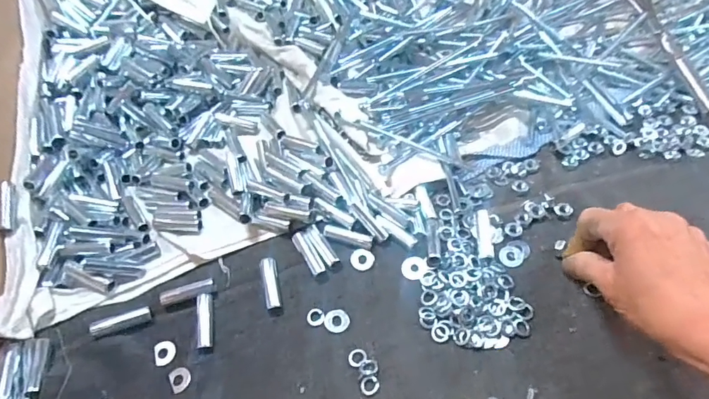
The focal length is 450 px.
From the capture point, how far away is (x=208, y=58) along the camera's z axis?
52.8 cm

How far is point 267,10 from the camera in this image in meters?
0.579

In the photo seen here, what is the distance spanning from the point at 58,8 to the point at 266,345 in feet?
1.589

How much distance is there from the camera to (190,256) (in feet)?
1.266

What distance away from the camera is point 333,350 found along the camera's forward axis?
0.340 m

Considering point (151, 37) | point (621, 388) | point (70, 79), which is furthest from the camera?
point (151, 37)

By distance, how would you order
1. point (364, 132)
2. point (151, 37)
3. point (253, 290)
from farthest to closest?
point (151, 37) → point (364, 132) → point (253, 290)

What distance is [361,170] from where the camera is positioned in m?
0.435

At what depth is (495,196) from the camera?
414mm

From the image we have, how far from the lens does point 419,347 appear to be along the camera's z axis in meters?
0.336

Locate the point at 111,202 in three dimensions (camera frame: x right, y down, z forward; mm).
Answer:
(-233, 3, 434)

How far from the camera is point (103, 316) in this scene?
364 millimetres

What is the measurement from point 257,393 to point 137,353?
101mm

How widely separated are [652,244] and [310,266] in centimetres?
24.3

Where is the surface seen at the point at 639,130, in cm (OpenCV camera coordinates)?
(27.8, -6.8, 44.2)

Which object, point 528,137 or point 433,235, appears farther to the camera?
point 528,137

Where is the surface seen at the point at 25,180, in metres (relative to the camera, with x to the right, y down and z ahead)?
(-0.299, -0.018, 0.411)

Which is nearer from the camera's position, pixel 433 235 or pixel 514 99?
pixel 433 235

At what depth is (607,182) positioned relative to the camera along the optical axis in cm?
41.5

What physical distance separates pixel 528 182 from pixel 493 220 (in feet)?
0.203

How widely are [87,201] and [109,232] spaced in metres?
0.047

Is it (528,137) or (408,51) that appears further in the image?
(408,51)

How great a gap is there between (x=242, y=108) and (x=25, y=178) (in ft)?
0.702
